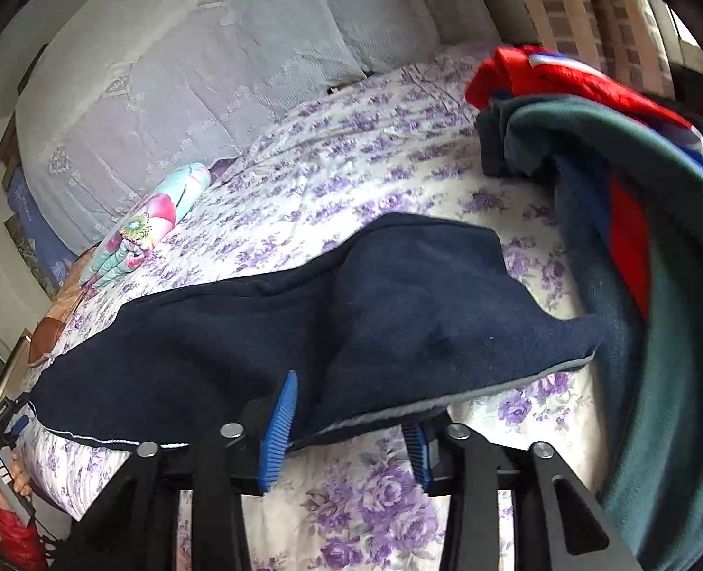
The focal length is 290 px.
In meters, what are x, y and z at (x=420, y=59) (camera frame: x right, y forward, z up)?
(0.188, 0.604, 0.620)

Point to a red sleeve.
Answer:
(22, 544)

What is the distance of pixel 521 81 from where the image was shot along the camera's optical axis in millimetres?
214

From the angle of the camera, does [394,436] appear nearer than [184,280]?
Yes

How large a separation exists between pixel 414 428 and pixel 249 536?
0.411 feet

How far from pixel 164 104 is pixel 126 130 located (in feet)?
0.612

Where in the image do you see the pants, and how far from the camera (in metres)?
(344, 311), 0.155 metres

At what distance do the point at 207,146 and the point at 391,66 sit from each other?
63.0 centimetres

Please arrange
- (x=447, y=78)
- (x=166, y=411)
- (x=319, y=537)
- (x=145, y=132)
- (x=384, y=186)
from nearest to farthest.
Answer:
(x=319, y=537)
(x=166, y=411)
(x=384, y=186)
(x=447, y=78)
(x=145, y=132)

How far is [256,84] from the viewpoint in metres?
0.666

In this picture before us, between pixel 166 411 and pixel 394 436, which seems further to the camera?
pixel 166 411

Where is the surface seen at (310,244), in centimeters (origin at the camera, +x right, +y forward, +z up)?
(-4.5, 31.8, 4.5)

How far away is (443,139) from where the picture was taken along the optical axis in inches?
16.86

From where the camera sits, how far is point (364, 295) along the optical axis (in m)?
0.156

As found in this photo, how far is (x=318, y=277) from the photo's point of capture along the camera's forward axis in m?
0.228

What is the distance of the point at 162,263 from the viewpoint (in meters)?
0.533

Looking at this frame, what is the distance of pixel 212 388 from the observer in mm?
185

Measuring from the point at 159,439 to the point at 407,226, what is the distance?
0.789ft

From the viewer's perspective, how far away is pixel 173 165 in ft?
2.727
